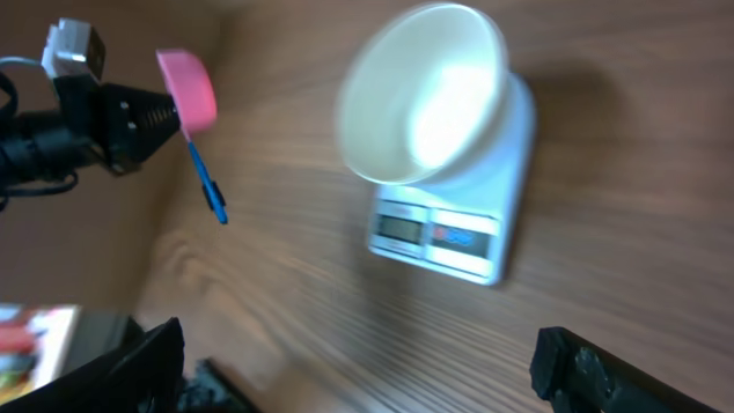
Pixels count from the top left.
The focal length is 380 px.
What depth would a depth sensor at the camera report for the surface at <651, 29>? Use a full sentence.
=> Along the camera's viewing axis, the surface at <651, 29> is 30.7 centimetres out.
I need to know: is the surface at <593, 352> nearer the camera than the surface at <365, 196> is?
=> yep
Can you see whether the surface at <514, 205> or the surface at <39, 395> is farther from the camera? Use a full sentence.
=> Comparing the surface at <39, 395> and the surface at <514, 205>, the more distant object is the surface at <514, 205>.
